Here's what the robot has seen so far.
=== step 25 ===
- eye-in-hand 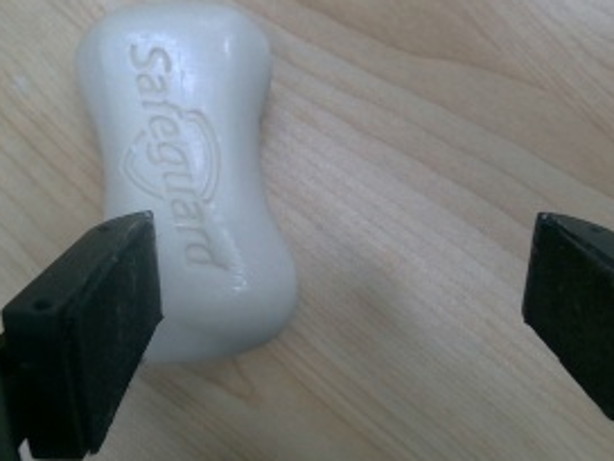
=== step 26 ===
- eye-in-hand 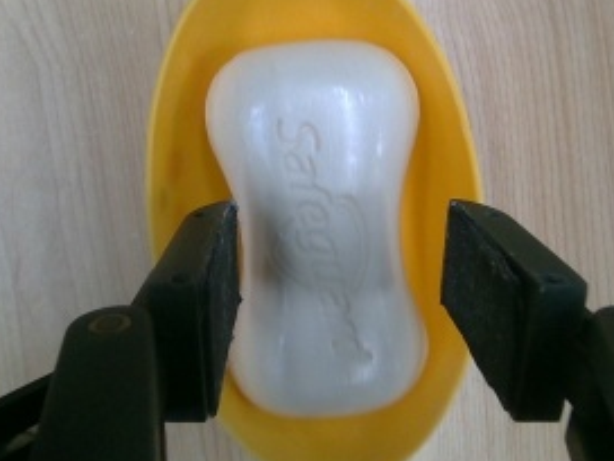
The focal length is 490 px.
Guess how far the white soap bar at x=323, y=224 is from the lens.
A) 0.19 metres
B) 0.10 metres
B
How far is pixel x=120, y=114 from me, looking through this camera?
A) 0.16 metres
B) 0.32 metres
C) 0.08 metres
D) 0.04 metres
A
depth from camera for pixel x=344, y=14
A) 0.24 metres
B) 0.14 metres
B
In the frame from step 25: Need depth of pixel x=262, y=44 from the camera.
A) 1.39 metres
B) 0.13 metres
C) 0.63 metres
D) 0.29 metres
B
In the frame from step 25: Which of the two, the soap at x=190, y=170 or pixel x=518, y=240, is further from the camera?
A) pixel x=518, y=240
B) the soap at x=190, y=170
A
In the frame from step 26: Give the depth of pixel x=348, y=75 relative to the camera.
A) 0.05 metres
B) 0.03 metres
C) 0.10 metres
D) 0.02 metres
C
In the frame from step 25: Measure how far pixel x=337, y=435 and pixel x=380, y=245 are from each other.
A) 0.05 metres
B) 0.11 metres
A
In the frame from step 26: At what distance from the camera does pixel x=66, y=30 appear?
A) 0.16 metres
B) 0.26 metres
A
